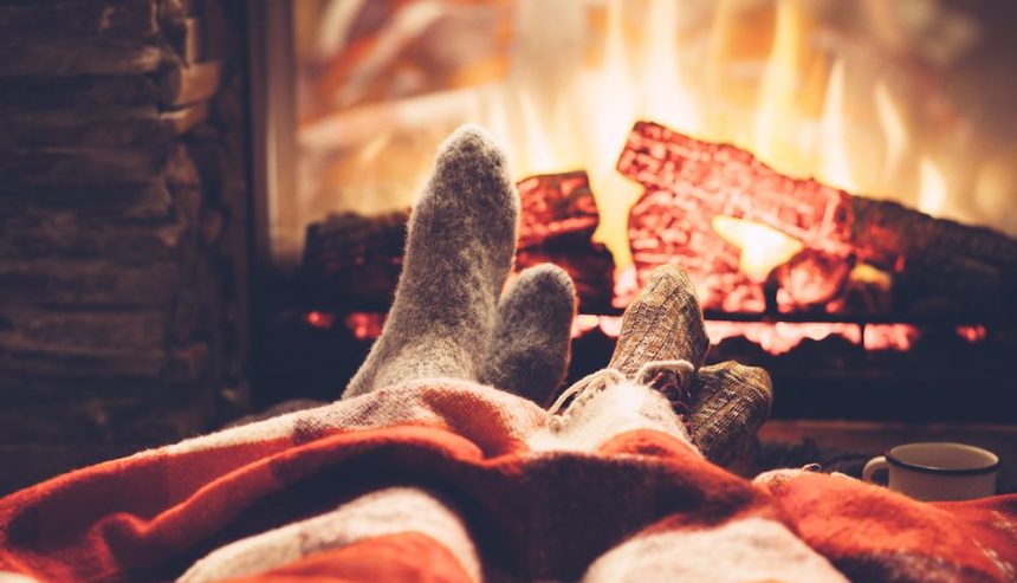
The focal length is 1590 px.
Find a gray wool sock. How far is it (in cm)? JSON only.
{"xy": [449, 267], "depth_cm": 140.0}
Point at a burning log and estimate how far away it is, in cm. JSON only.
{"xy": [379, 247], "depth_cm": 177.2}
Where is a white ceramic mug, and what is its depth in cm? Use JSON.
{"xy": [938, 471], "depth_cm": 129.0}
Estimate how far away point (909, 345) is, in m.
1.76
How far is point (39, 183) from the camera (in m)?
1.64
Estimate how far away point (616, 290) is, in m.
1.78
